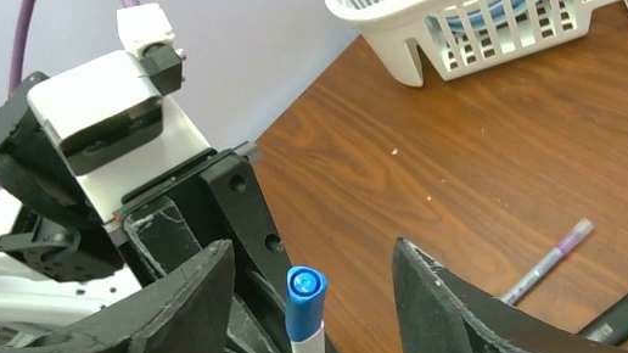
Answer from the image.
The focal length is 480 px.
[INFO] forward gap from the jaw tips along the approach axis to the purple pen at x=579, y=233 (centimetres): 17.1
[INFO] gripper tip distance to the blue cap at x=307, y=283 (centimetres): 1.2
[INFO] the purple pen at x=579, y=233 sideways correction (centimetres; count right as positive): 24.6
